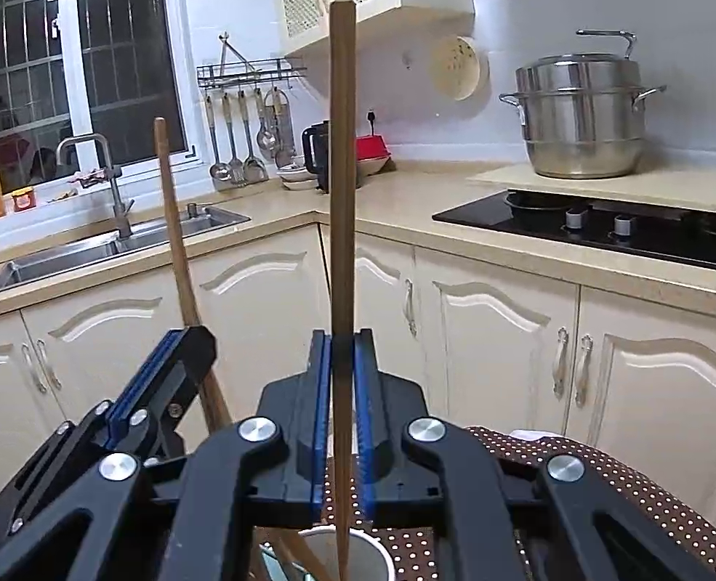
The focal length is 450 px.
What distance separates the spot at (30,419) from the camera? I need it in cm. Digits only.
91.9
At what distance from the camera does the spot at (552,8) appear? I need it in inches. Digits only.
38.4
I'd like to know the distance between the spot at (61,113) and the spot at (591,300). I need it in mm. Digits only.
1746
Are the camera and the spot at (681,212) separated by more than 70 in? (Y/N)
N
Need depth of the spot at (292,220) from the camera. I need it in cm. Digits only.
122.3
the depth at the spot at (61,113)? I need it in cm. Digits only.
130.9
